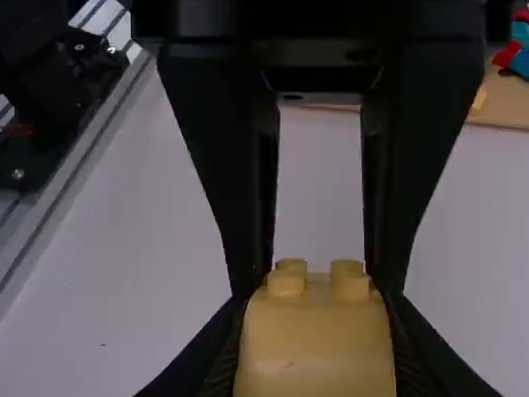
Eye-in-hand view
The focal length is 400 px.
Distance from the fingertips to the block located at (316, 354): 17 millimeters.
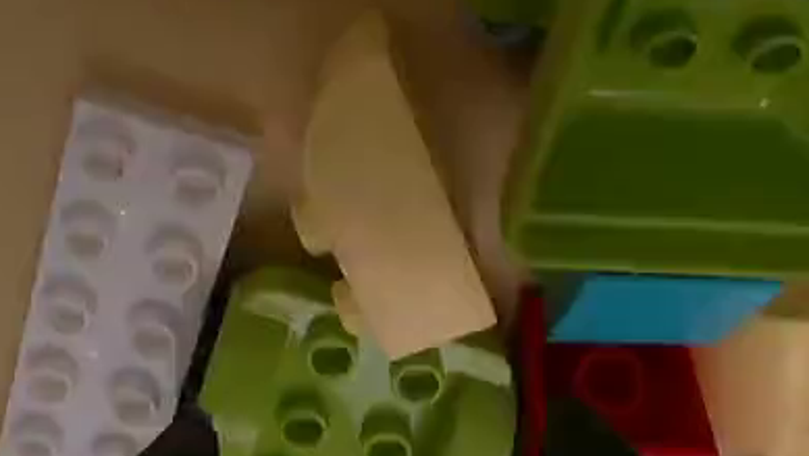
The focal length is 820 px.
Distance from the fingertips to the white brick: 76 millimeters.
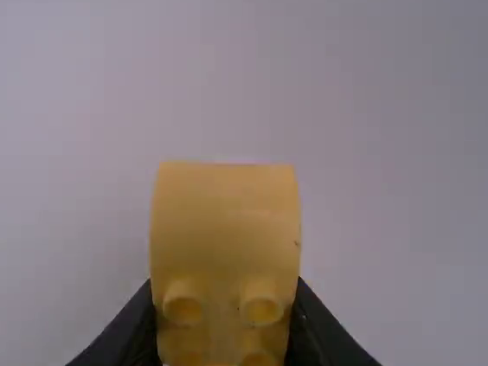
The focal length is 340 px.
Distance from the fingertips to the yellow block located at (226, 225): 29 millimeters.
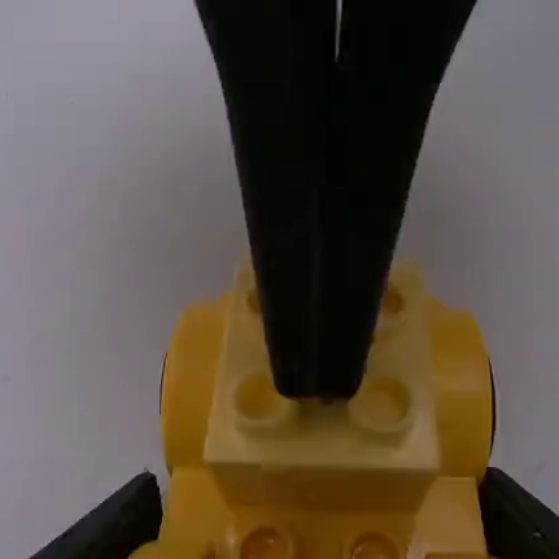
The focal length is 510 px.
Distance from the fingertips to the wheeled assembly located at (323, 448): 33 millimeters.
